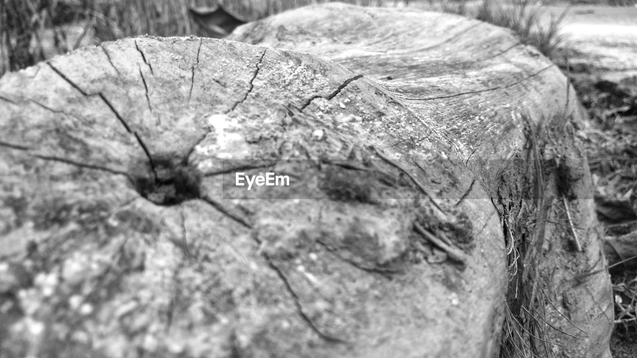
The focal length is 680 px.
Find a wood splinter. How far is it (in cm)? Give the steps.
Location: (443, 245)
Edge pixels: (413, 224), (466, 262)
Size in pixels = √((466 − 413)² + (262 − 224)²) = 65 px
Physical size ≈ 4.5 cm
Distance = focal length × physical size / size in pixels = 680 × 4.5 / 65 = 47.1 cm
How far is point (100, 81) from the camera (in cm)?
47.6
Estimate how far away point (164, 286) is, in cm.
41.4
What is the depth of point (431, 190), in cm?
49.1
